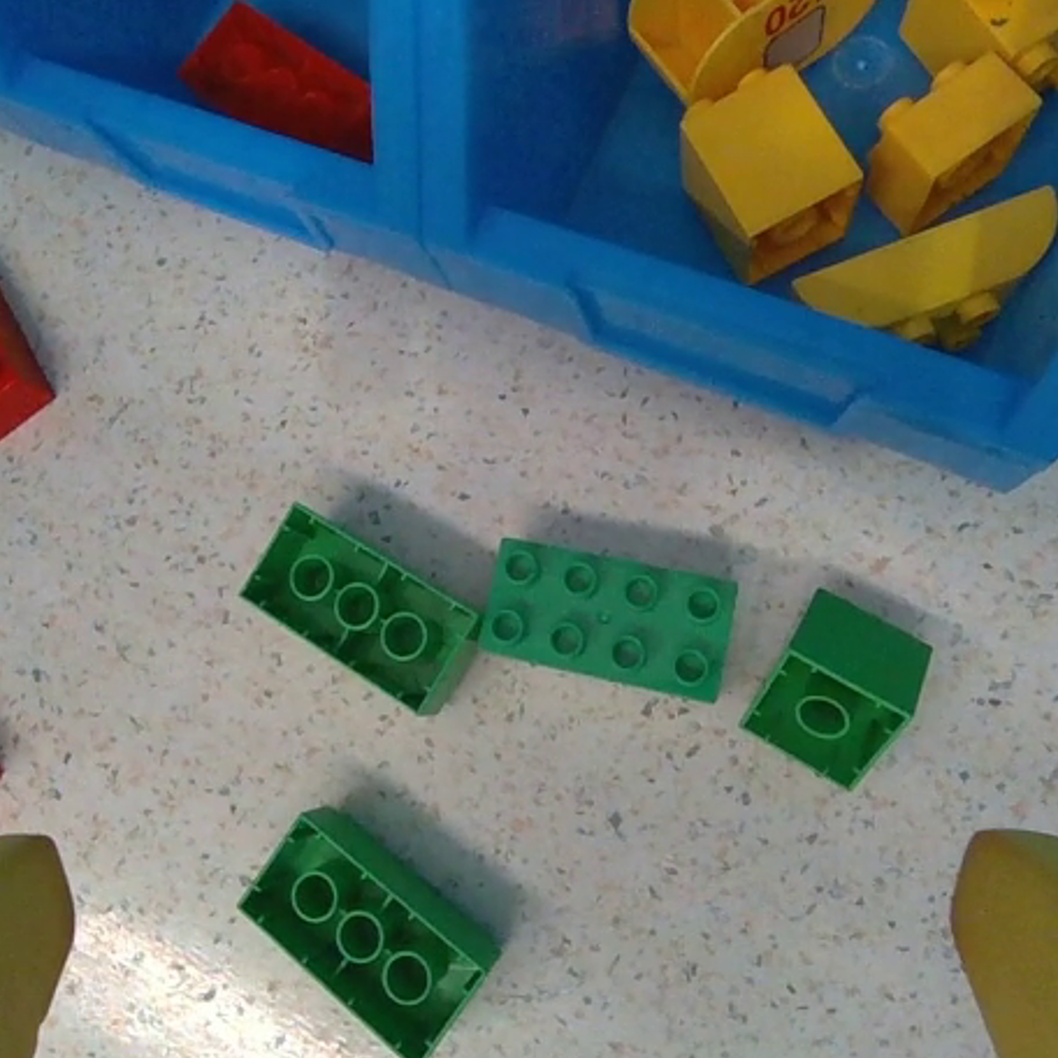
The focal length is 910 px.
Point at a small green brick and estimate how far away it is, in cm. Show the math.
Location: (618, 620)
Edges: (492, 594), (726, 642)
Apparent size = sqrt((726 - 492)**2 + (642 - 594)**2) = 239 px
Physical size ~ 6.2 cm
Distance = focal length * physical size / apparent size = 910 * 6.2 / 239 = 23.6 cm
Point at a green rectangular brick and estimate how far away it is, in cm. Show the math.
Location: (395, 952)
Edges: (275, 854), (462, 1010)
Apparent size = sqrt((462 - 275)**2 + (1010 - 854)**2) = 244 px
Physical size ~ 6.4 cm
Distance = focal length * physical size / apparent size = 910 * 6.4 / 244 = 23.9 cm
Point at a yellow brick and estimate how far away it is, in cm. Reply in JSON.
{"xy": [947, 145], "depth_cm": 22.3}
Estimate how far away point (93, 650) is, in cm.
28.9
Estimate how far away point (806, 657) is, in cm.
21.3
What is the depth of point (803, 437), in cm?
25.2
